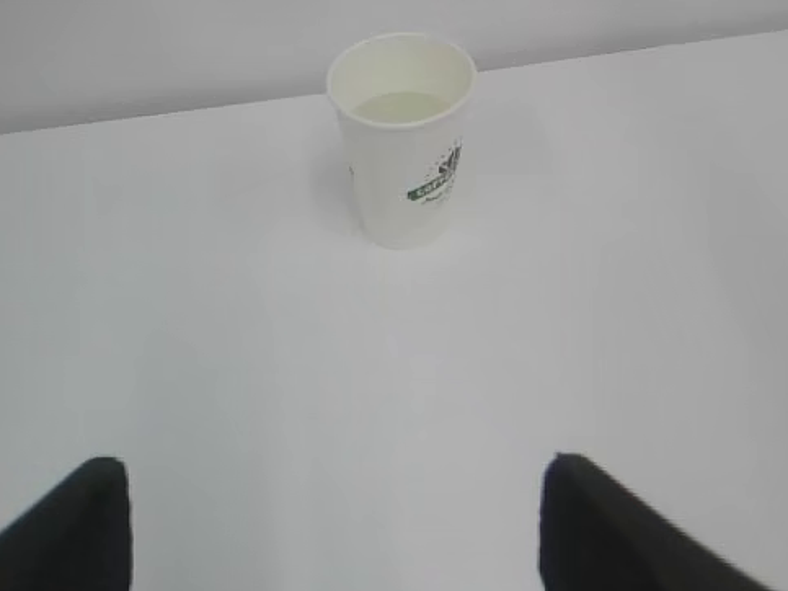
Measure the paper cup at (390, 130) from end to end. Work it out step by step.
Physical size ≈ 13.0 cm
Endpoints: (368, 236), (411, 33)
Size in the image = √((411 - 368)² + (236 - 33)²) = 208 px
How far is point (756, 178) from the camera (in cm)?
54.1
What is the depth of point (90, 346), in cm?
51.3
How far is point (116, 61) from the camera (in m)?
0.638
